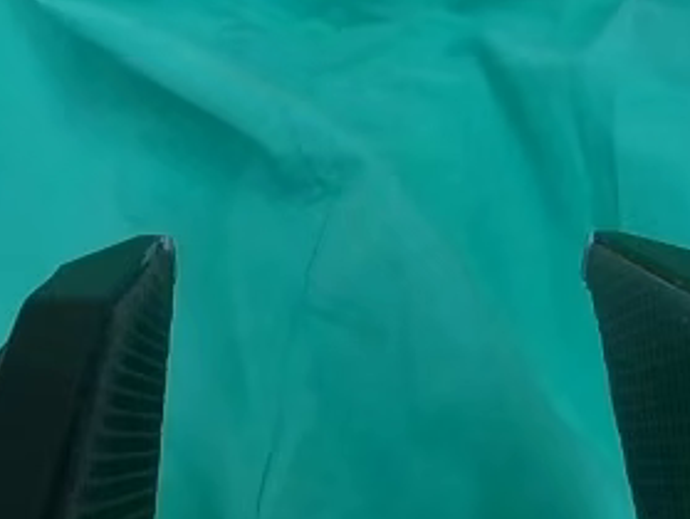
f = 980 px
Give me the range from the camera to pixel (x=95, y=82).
21.3 cm

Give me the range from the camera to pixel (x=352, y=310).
17.2 cm

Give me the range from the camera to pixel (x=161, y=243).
9.8 cm

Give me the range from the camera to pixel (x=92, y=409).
7.0 cm

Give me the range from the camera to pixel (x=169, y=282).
10.1 cm

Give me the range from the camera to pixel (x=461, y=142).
20.6 cm

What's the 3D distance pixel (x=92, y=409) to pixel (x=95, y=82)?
15.6 cm

